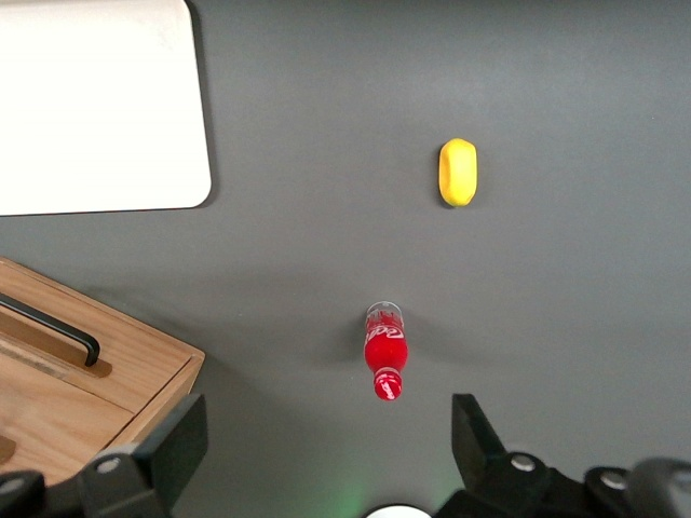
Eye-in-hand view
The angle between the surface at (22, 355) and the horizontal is 84 deg.
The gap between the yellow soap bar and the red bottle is 15.3 cm.
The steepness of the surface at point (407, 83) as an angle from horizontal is 0 deg.
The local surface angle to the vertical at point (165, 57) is 90 deg.
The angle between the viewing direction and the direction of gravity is 14 deg.
